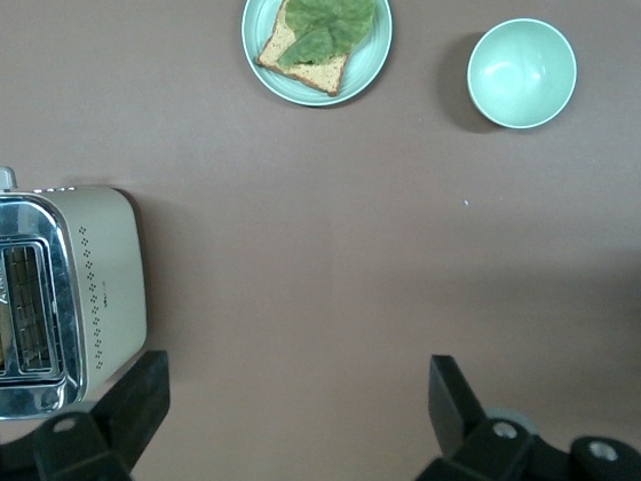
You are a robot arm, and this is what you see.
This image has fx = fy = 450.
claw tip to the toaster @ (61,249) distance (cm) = 41.1
